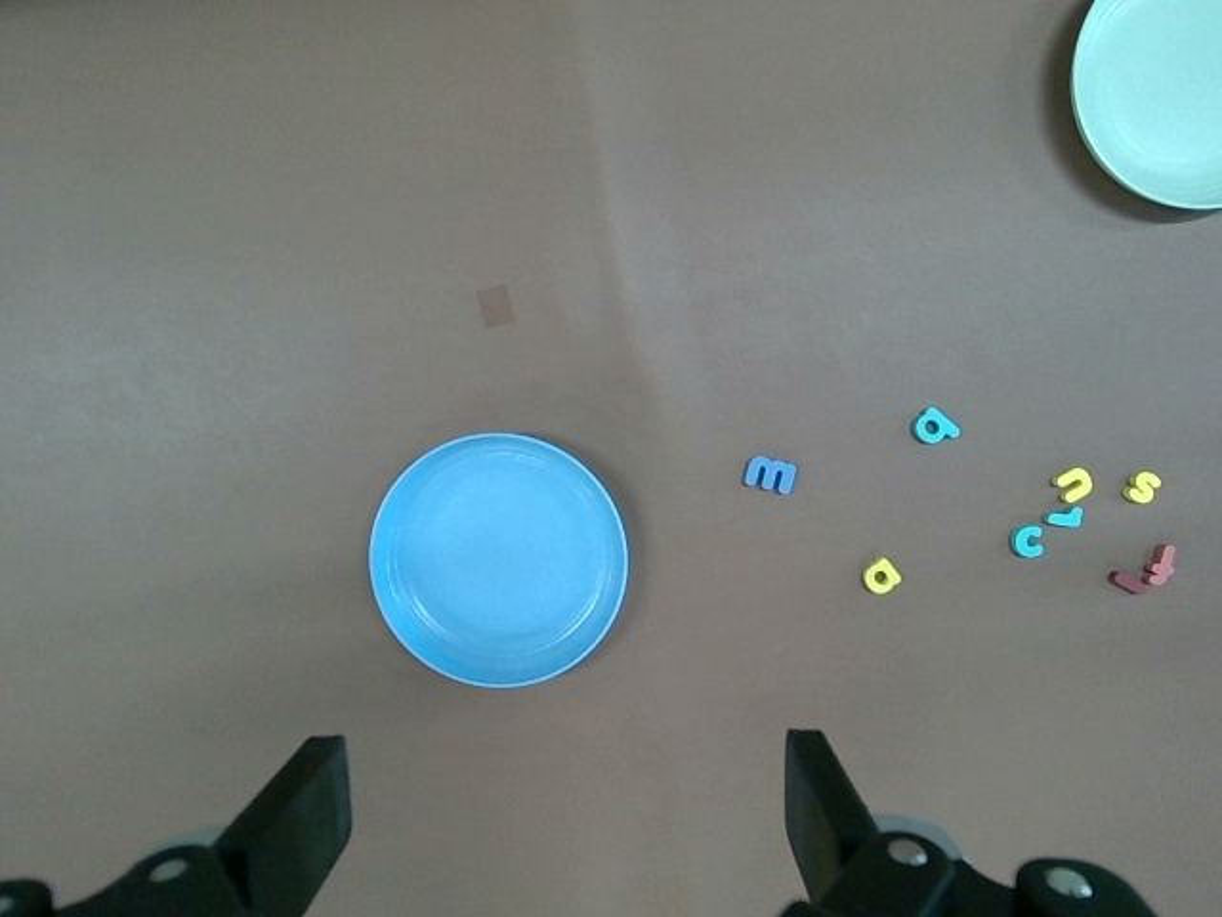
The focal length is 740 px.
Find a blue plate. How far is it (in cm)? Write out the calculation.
Pixel: (499, 560)
Endpoints: (369, 560), (629, 560)
Size in the image = 629 - 369 = 260 px
Real size: about 19.9 cm
Distance from the camera = focal length * real size / size in the image = 740 * 19.9 / 260 = 56.6 cm
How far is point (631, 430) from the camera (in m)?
0.580
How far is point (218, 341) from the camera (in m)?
0.577
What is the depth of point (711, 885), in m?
0.613
